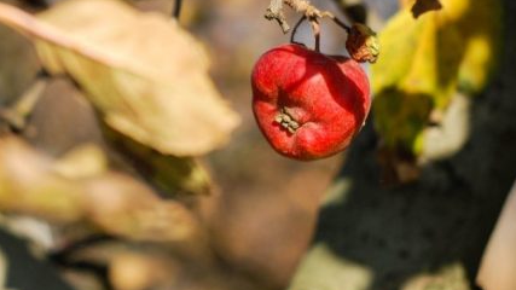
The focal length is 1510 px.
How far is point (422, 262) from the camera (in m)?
0.57
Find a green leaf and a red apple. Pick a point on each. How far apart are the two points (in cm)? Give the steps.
Green leaf: at (436, 53), depth ≈ 54.6 cm
Red apple: at (308, 100), depth ≈ 45.8 cm
Difference in the image plane ≈ 5.7 cm
Depth difference = 54.6 - 45.8 = 8.8 cm
Distance = √(difference in the image plane² + depth difference²) = √(5.7² + 8.8²) = 10.5 cm
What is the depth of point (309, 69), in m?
0.46
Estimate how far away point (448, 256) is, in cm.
57.7
